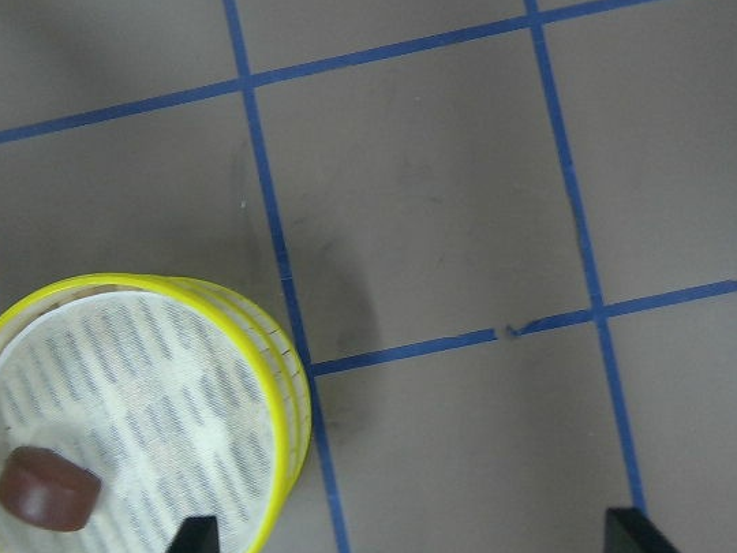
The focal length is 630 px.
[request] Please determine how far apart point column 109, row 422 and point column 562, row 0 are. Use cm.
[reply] 47 cm
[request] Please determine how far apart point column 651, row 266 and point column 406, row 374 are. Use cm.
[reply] 21 cm
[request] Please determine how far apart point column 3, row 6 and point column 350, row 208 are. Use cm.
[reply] 33 cm
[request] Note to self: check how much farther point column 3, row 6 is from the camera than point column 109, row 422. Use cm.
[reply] 10 cm
